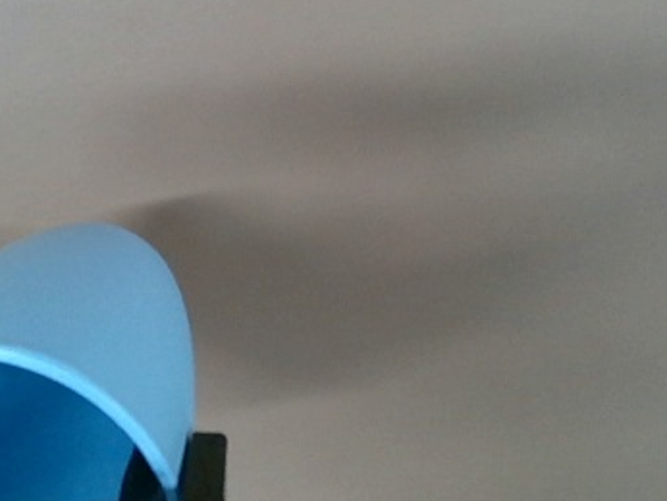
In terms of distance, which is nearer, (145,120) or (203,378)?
(145,120)

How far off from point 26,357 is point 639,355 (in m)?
0.28

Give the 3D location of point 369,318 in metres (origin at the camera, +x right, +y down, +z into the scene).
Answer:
(0.014, 0.028, 0.311)

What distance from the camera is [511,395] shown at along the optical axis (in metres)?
0.33

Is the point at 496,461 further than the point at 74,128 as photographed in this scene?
Yes

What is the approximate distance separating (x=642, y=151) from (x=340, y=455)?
17.5 cm

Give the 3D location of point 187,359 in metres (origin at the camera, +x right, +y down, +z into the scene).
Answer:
(-0.035, 0.026, 0.180)

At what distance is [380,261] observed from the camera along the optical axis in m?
0.30

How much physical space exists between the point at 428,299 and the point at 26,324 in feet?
0.67

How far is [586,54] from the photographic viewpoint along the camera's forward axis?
0.29 metres

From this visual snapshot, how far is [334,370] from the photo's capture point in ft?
1.04

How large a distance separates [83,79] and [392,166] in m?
0.12

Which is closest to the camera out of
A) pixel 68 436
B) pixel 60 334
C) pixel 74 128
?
pixel 60 334

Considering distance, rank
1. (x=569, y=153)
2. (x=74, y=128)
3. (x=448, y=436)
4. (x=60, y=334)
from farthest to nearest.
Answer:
(x=448, y=436)
(x=569, y=153)
(x=74, y=128)
(x=60, y=334)

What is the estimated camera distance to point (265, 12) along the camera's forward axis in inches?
10.38

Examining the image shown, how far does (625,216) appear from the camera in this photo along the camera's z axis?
31.4cm

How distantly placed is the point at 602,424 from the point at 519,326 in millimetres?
64

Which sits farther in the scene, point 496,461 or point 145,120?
point 496,461

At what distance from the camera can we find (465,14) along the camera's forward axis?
0.906 feet

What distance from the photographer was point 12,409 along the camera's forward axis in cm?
20.3

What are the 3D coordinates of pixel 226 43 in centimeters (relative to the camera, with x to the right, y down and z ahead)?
(-3.9, -7.5, 26.5)

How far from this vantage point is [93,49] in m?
0.26

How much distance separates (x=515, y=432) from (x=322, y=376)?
9.0 cm
